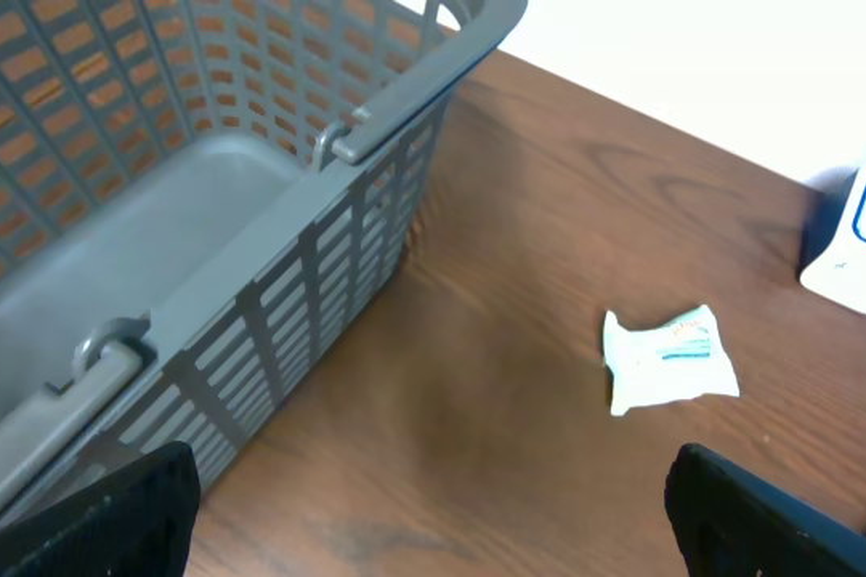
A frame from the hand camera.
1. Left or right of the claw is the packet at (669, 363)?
Right, no doubt.
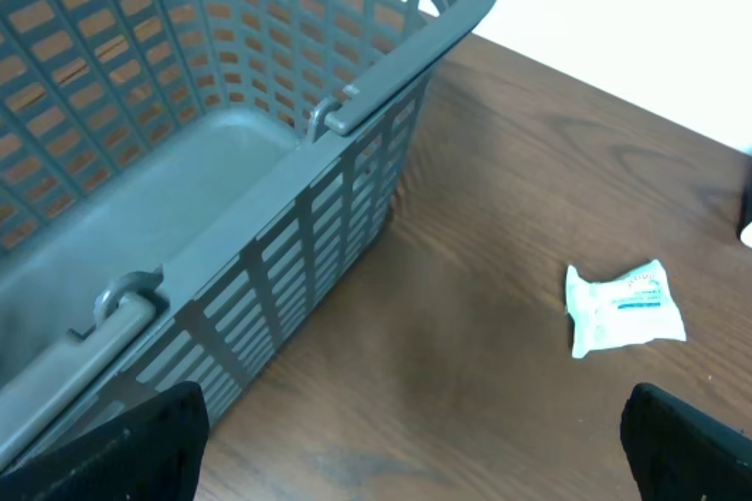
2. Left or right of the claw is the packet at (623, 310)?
Right, no doubt.
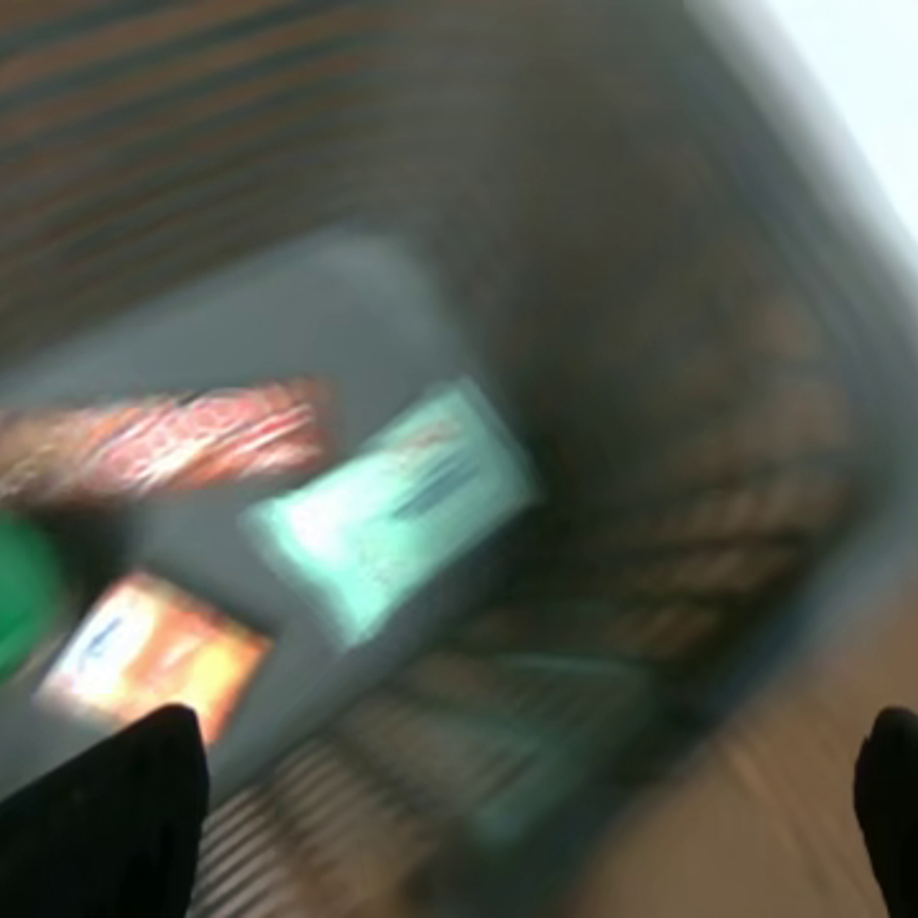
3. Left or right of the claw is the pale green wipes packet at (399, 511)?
Left, no doubt.
